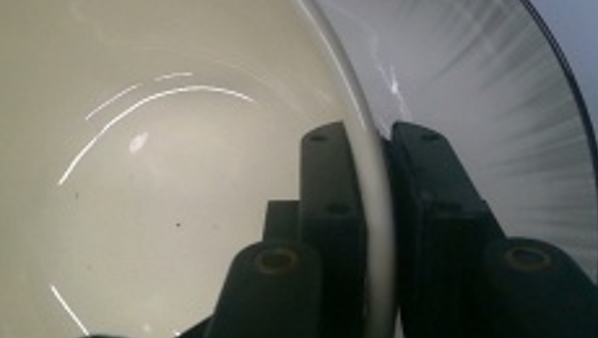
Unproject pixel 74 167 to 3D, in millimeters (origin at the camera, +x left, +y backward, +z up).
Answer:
(60, -152, 1)

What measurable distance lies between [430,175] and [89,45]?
88mm

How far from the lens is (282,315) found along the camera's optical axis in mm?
60

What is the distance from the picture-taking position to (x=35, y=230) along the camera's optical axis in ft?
0.521

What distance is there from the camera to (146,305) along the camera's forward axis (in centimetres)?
14.4

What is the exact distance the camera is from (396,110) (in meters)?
0.157

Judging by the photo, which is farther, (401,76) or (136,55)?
(401,76)

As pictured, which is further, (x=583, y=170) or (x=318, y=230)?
(x=583, y=170)

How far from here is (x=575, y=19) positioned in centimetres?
14.8

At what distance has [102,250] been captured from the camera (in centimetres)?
15.0

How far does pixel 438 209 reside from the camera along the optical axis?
0.073 meters

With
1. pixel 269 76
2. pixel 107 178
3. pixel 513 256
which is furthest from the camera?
pixel 107 178

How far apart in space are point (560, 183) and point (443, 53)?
0.044 m

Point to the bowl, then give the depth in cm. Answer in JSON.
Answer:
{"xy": [32, 144], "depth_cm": 15.2}

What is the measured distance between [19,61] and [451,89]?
107 mm

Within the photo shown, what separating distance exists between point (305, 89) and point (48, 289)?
97 mm

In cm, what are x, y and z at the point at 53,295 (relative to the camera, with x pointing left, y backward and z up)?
(6.8, -16.0, -3.5)

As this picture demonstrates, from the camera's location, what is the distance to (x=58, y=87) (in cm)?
14.1

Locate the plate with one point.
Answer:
[474, 27]
